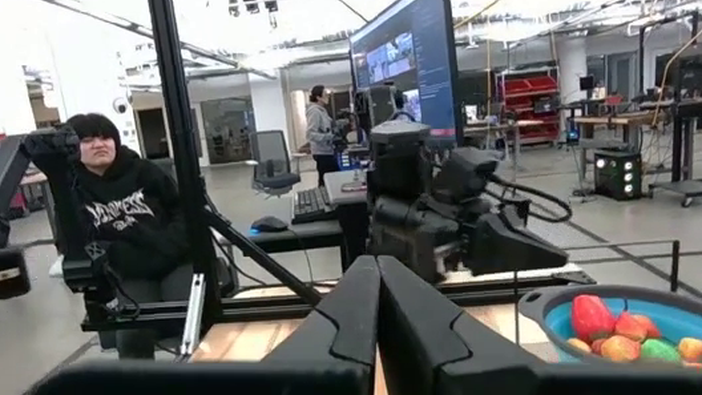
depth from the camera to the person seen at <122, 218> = 1.4 m
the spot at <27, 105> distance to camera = 4.2 m
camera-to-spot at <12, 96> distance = 4.1 m
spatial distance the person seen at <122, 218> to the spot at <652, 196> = 4.9 m
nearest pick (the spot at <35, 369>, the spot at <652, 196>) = The spot at <35, 369>
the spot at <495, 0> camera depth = 4.9 m
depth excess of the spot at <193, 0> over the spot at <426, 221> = 4.3 m
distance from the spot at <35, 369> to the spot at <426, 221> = 2.9 m
